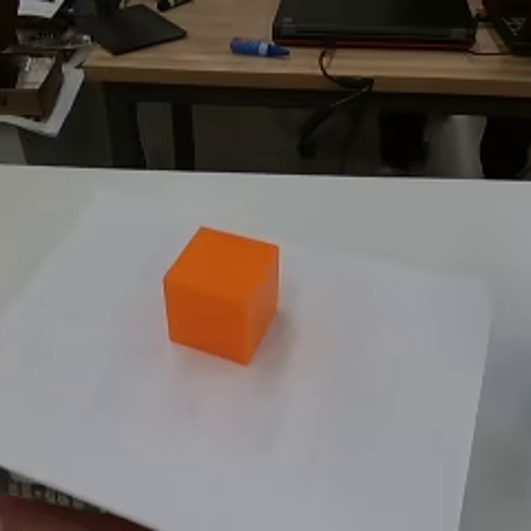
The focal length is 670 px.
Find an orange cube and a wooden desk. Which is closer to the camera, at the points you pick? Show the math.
Orange cube: at (220, 293), depth ≈ 35.1 cm
Wooden desk: at (206, 60), depth ≈ 125.5 cm
Comparison: 35.1 < 125.5
Closer: orange cube
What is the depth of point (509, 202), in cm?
68.5
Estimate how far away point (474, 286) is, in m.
0.41
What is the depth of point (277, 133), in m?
2.52
